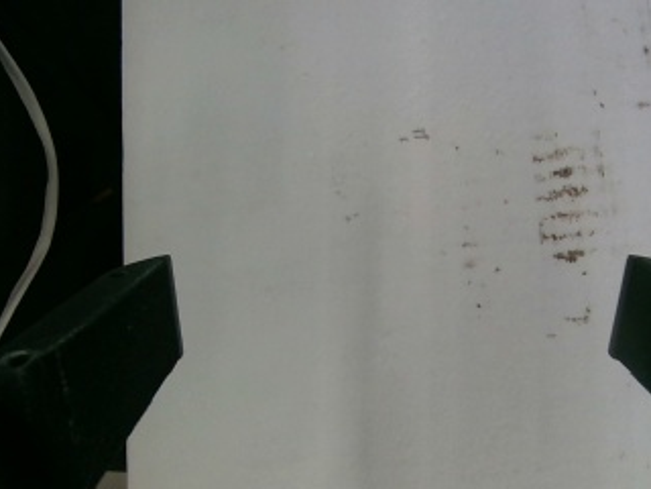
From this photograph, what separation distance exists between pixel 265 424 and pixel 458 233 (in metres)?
0.14

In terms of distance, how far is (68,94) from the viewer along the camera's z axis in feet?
1.18

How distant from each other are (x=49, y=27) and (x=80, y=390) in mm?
395

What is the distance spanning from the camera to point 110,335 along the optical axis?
2.86 inches

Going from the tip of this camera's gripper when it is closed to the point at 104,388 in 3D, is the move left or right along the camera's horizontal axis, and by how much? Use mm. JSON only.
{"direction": "left", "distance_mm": 50}

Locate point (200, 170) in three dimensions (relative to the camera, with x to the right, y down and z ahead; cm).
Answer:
(-6.7, -4.0, 24.4)

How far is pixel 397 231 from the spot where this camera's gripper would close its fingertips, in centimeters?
12.7

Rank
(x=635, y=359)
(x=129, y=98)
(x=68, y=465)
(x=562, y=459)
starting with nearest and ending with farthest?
(x=68, y=465) → (x=635, y=359) → (x=562, y=459) → (x=129, y=98)

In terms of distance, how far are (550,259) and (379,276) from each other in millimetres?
92

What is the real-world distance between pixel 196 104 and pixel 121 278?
0.616 feet

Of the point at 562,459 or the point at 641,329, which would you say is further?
the point at 562,459

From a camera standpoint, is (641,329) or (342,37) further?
(342,37)

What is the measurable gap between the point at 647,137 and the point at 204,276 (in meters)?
0.25

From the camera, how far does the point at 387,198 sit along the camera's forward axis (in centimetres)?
23.7

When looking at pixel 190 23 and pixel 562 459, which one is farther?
pixel 190 23

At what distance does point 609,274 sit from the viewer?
0.23 meters

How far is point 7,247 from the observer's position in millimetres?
312

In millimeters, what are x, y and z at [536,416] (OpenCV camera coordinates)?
(110, 90, 224)

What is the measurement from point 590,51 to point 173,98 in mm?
234

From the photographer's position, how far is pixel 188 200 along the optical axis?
0.798 feet

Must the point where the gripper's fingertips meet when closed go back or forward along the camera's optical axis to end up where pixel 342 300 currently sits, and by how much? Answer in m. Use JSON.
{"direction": "forward", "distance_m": 0.123}

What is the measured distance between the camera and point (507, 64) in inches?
9.42

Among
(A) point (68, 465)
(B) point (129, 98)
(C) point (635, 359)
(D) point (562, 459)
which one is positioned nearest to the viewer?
(A) point (68, 465)

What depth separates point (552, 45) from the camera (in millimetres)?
238

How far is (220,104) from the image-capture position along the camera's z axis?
0.25 metres

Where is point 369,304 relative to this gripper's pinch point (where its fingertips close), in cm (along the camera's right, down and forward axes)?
(0.8, 2.5, 12.2)

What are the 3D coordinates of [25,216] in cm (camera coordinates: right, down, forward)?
(-21.0, -1.9, 32.2)
